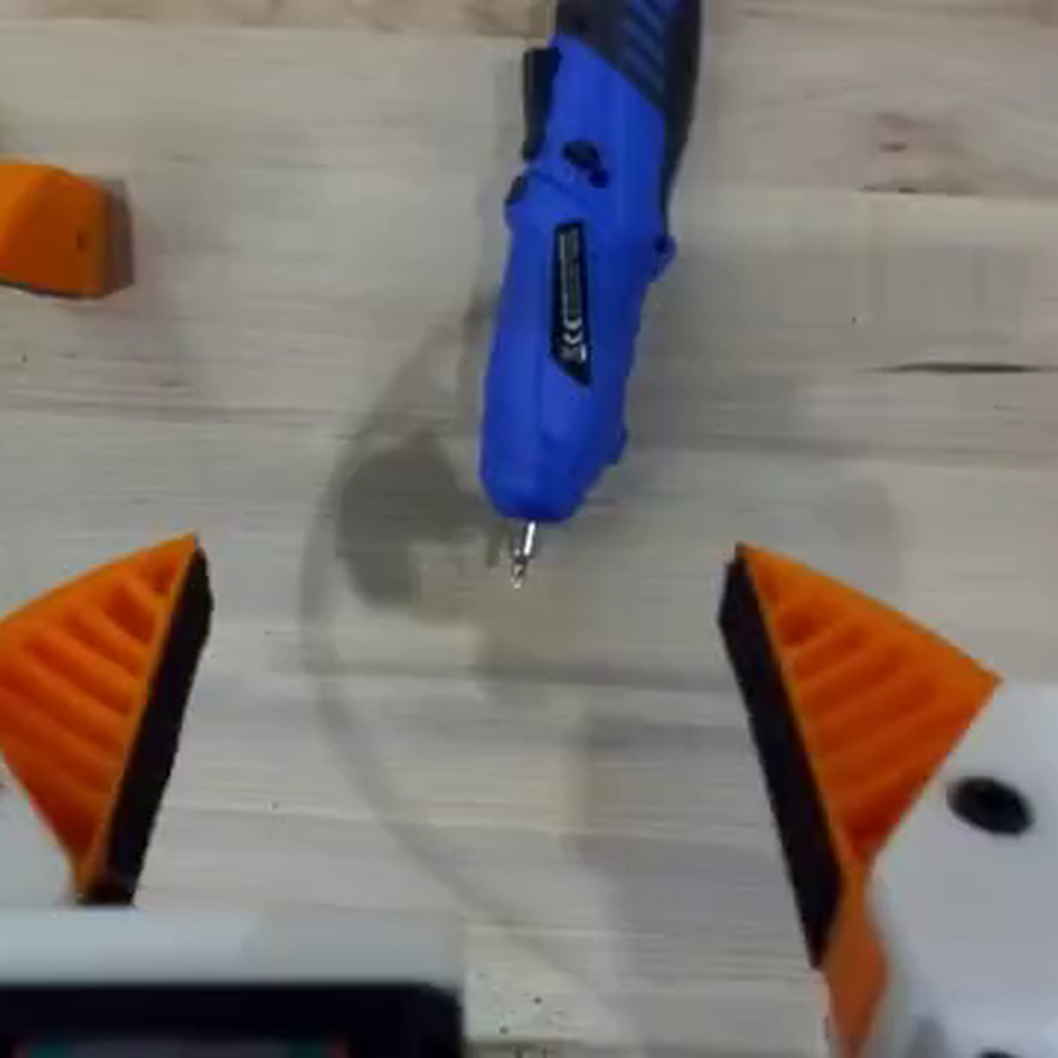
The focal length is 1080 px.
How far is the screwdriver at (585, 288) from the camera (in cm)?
34.5
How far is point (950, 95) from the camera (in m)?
0.364
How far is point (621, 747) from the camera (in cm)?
39.6
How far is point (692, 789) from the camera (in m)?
0.397
